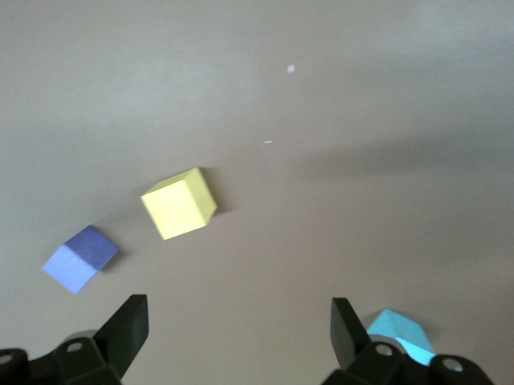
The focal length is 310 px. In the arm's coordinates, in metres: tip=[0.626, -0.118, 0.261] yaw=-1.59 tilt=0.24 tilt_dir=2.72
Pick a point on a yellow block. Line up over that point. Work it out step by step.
Yellow block: at (181, 206)
Going straight down, the gripper lands at: (270, 181)
Gap right in the picture ≈ -0.106 m
Gap up in the picture ≈ -0.017 m
Picture right, in the arm's axes = (cos(yaw), sin(yaw)) = (cos(-1.59), sin(-1.59)) = (-0.019, -1.000)
Picture up, in the arm's axes = (-sin(yaw), cos(yaw)) = (1.000, -0.019)
Move = gap right · picture right + gap up · picture up = -0.106 · (-0.019, -1.000) + (-0.017) · (1.000, -0.019) = (-0.015, 0.106) m
New position = tip + move = (0.626, -0.118) + (-0.015, 0.106) = (0.611, -0.012) m
Length of the move = √((-0.015)² + 0.106²) = 0.107 m
Lined up before the move (within 0.02 m)? 0.107 ≥ 0.02, so no
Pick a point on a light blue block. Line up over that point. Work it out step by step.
Light blue block: at (391, 325)
Going straight down, the gripper lands at: (270, 181)
Gap right in the picture ≈ 0.173 m
Gap up in the picture ≈ -0.206 m
Picture right, in the arm's axes = (cos(yaw), sin(yaw)) = (cos(-1.59), sin(-1.59)) = (-0.019, -1.000)
Picture up, in the arm's axes = (-sin(yaw), cos(yaw)) = (1.000, -0.019)
Move = gap right · picture right + gap up · picture up = 0.173 · (-0.019, -1.000) + (-0.206) · (1.000, -0.019) = (-0.209, -0.169) m
New position = tip + move = (0.626, -0.118) + (-0.209, -0.169) = (0.417, -0.287) m
Length of the move = √((-0.209)² + (-0.169)²) = 0.269 m
Lined up before the move (within 0.02 m)? 0.269 ≥ 0.02, so no
